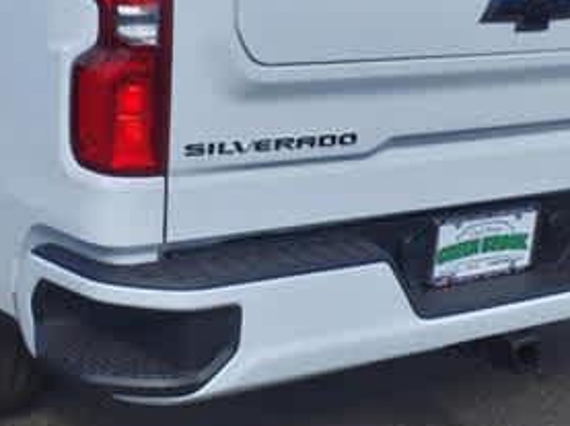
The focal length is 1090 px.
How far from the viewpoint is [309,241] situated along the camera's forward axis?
250 centimetres

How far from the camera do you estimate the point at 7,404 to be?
313 cm

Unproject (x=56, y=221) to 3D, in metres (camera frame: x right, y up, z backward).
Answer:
(-0.49, -0.02, -2.32)

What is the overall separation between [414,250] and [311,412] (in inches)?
36.8

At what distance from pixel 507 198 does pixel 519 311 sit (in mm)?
288

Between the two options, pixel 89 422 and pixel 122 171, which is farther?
pixel 89 422

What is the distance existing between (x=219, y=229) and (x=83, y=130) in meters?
0.36

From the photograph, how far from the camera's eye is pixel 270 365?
7.90ft

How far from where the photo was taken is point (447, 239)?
275 cm

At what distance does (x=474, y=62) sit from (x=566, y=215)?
0.64 m

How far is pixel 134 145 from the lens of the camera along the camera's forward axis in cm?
221

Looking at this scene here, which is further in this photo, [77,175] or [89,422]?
[89,422]

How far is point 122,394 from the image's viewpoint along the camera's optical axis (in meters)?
2.32

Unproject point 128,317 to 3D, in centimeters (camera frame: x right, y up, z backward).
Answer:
(-33, -22, -230)

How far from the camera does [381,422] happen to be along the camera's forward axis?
343cm

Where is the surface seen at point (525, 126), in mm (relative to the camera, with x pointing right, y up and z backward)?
(613, 223, -2826)

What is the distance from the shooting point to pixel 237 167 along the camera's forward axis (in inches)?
91.5

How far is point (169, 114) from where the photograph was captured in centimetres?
220

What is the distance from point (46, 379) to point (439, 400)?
125 centimetres

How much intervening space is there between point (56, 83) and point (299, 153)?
0.55 m
